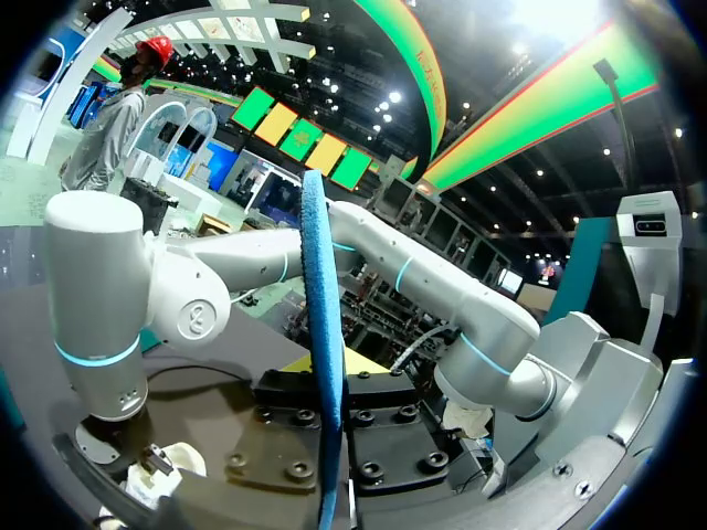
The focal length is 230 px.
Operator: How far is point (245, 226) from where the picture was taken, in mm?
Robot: Roughly 3025 millimetres.
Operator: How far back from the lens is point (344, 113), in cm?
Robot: Roughly 652.4 centimetres.
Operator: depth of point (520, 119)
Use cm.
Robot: Roughly 270.1 centimetres.
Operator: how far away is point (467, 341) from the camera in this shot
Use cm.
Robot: Roughly 31.0 centimetres.
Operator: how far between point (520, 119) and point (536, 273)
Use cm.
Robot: Roughly 534.4 centimetres.
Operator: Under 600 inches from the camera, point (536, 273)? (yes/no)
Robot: Yes.
